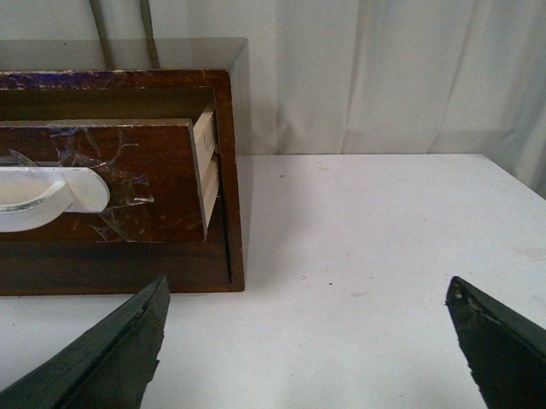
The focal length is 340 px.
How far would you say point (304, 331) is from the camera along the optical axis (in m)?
0.31

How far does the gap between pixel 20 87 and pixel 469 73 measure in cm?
61.0

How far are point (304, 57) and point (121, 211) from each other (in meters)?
0.43

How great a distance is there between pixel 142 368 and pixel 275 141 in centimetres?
57.6

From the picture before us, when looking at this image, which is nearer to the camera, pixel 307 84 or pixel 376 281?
pixel 376 281

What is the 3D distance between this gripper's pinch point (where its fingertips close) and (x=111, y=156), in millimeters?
142

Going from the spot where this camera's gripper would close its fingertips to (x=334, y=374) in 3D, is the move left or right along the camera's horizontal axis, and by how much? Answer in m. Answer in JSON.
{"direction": "right", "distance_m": 0.042}

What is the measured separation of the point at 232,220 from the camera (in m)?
0.29

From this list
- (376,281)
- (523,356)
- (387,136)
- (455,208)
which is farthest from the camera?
(387,136)

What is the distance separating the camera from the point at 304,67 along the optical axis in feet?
1.80

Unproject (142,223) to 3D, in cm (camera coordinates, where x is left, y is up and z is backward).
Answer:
(8.2, -1.0, -21.3)

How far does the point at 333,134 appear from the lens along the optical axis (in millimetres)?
621

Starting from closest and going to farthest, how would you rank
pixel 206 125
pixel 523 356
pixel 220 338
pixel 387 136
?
pixel 523 356 → pixel 206 125 → pixel 220 338 → pixel 387 136

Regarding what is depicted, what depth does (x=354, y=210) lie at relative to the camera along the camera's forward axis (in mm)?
486

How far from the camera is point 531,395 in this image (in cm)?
7.2

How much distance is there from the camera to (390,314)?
1.063ft

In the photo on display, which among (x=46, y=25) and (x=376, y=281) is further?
(x=46, y=25)

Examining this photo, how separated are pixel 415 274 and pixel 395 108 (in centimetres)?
33.4

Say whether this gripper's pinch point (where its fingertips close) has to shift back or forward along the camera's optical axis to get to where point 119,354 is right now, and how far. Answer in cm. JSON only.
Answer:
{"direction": "back", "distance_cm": 2.6}

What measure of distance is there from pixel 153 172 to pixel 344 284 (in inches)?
9.52

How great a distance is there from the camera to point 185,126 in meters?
0.18

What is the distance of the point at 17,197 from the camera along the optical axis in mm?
197

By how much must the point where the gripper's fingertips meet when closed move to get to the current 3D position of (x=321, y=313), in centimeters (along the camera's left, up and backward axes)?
(-3.8, -7.8, -22.4)

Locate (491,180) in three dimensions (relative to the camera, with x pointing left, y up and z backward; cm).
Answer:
(-36.6, 4.8, -56.4)

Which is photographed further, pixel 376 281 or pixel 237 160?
pixel 376 281

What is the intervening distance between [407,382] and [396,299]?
3.59 inches

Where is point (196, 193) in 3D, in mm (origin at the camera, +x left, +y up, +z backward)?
(46, 9, -204)
